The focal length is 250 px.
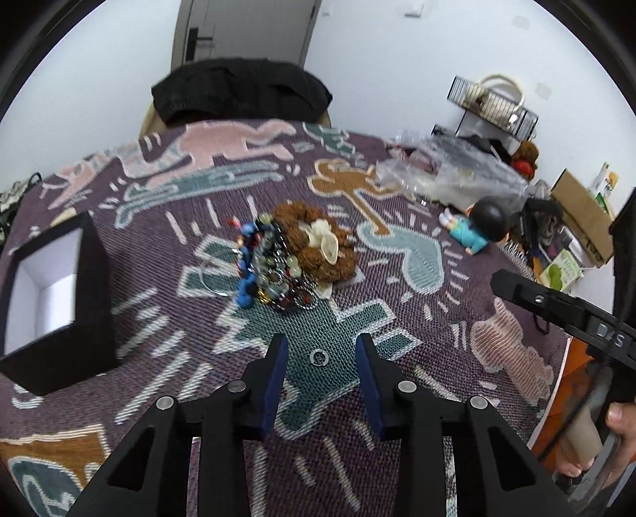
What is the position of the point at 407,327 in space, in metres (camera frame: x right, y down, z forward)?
(0.074, 0.043, 0.197)

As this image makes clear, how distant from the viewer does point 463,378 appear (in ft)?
0.564

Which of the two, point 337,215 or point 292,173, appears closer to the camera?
point 337,215

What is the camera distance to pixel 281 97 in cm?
48.8

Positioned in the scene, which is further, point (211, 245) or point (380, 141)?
point (380, 141)

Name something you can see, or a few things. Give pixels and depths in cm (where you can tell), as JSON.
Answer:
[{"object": "small ring", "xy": [319, 357]}, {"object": "patterned blanket", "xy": [457, 255], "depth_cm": 28.8}, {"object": "black box", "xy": [60, 294]}]

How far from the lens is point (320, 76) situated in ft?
3.728

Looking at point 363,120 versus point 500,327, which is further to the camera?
point 363,120

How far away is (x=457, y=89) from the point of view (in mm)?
494

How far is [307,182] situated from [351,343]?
225mm

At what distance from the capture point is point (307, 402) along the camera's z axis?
14.0 cm

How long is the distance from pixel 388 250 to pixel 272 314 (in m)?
0.146

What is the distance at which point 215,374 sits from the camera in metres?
0.139

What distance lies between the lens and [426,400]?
0.067 meters

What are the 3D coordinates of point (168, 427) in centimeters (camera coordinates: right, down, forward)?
(-4.4, 4.3, 5.1)

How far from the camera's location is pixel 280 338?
0.108 m

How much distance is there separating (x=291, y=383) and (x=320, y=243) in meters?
0.104

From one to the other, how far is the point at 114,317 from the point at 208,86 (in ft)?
1.844
